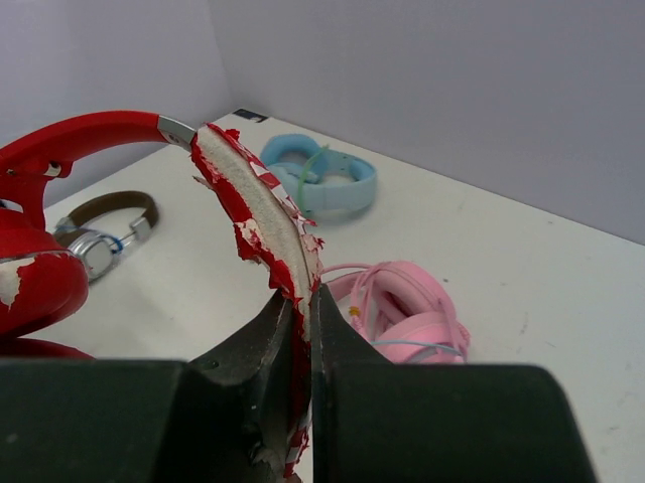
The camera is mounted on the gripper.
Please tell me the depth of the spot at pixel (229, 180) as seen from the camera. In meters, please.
0.127 m.

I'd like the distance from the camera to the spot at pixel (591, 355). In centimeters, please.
43.6 cm.

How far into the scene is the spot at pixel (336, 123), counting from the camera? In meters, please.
0.826 m.

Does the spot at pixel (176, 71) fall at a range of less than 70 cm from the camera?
No.

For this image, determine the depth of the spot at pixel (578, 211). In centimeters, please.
58.4 cm.

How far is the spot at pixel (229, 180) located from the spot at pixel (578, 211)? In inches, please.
24.3 in.

